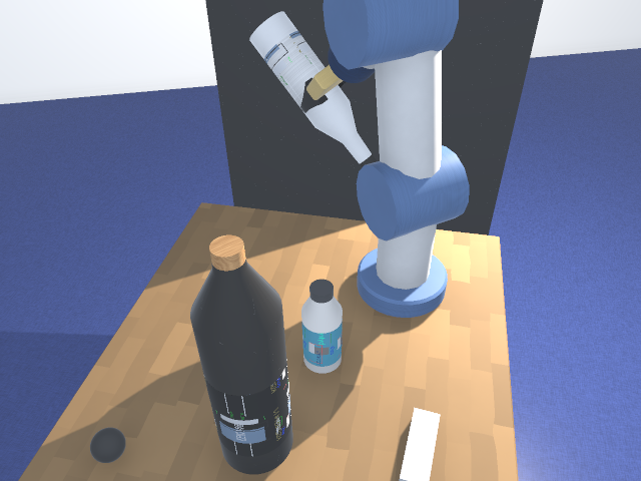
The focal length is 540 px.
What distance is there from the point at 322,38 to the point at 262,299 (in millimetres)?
662

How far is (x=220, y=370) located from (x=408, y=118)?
0.374 meters

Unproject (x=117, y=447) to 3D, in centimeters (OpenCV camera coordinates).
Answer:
(-23.6, 24.1, 62.8)

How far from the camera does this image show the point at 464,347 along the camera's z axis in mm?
773

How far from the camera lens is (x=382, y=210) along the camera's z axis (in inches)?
28.52

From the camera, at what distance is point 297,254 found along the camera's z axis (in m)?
0.939

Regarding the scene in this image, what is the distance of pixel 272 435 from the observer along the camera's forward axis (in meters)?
0.593

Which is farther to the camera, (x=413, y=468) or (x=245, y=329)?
(x=413, y=468)

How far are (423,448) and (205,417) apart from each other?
0.274m

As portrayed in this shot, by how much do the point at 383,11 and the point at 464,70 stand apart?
46.7 cm

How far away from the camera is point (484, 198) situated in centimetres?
113.6

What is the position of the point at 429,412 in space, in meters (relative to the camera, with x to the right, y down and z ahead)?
(0.135, 0.213, 0.667)

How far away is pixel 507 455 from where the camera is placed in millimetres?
644

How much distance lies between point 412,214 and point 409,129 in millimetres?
110

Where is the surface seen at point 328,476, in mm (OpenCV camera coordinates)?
(9, 275, 627)

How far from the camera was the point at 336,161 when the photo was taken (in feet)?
3.788

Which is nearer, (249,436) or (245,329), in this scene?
(245,329)

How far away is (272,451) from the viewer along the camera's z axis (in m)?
0.612

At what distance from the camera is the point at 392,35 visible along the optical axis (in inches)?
22.78

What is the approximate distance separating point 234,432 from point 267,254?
0.405 meters
